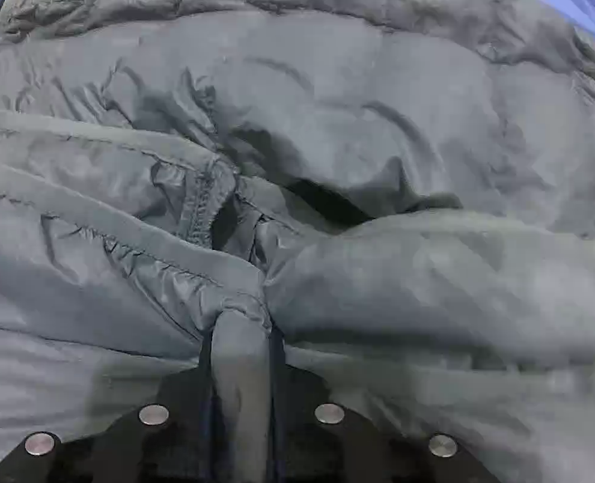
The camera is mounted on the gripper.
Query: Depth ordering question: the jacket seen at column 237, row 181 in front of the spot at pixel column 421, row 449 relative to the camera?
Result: no
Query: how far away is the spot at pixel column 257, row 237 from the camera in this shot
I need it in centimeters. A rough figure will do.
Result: Roughly 12 cm.
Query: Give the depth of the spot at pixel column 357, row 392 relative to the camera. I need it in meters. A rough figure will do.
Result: Roughly 0.09 m from the viewpoint.
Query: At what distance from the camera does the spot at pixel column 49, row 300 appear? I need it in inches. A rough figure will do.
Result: Around 4 in.
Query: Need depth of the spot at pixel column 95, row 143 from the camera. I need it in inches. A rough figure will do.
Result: It's roughly 4 in from the lens.
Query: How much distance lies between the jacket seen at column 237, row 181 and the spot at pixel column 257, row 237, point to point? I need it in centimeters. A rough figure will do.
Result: Roughly 2 cm.
